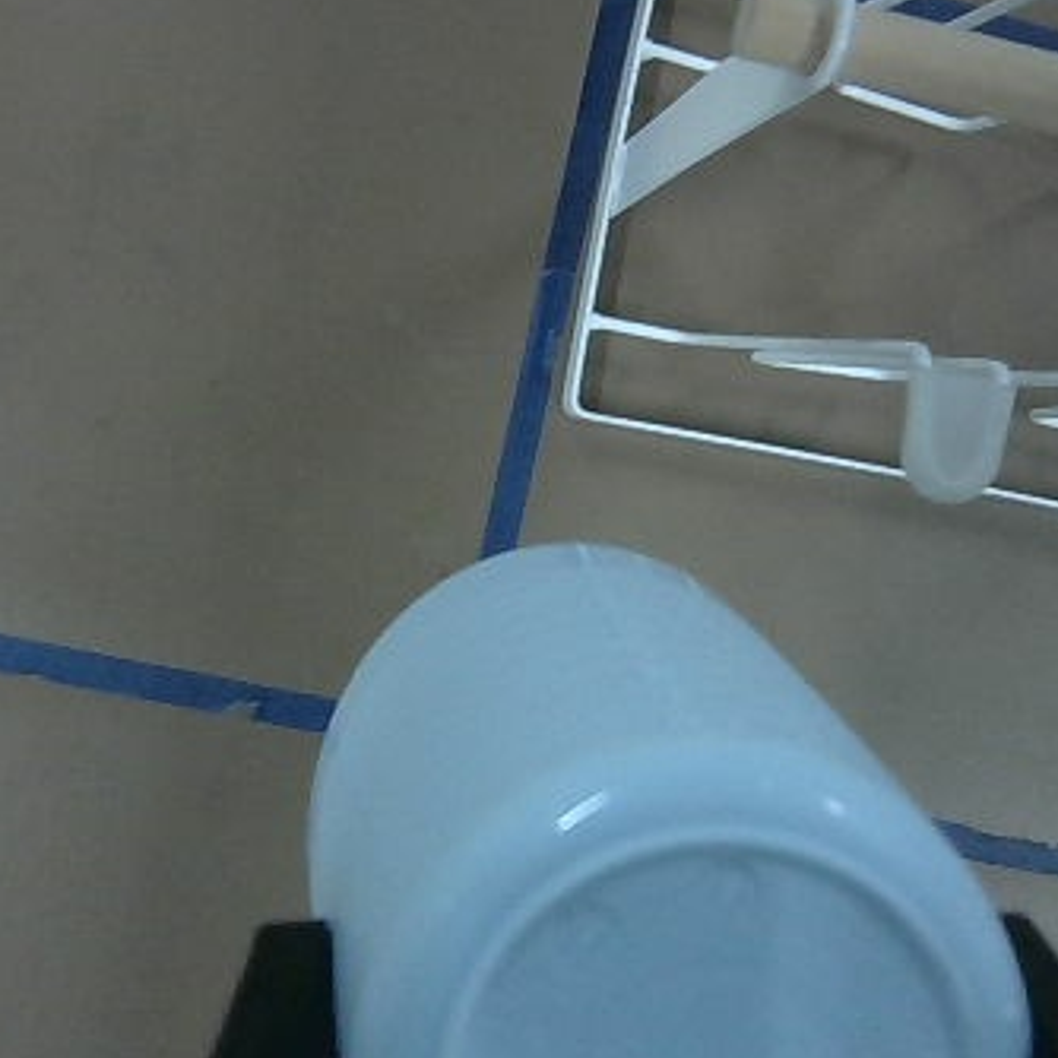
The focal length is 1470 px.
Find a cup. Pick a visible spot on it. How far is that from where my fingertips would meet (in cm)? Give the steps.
Where the fingertips would meet: pixel (641, 990), depth ≈ 16.0 cm
Cup: pixel (650, 961), depth ≈ 13.2 cm
Ahead = object depth - fingertip depth = 13.2 - 16.0 = -2.8 cm
Right of the fingertips ≈ -0.1 cm
Down from the fingertips ≈ -1.3 cm
Total distance = sqrt(ahead^2 + right^2 + down^2) = sqrt((-2.8)^2 + (-0.1)^2 + (-1.3)^2) = 3.1 cm
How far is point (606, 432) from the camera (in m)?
0.423
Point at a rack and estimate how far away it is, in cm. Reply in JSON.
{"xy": [1034, 83], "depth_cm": 26.0}
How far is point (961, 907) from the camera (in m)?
0.136
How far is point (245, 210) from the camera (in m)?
0.406
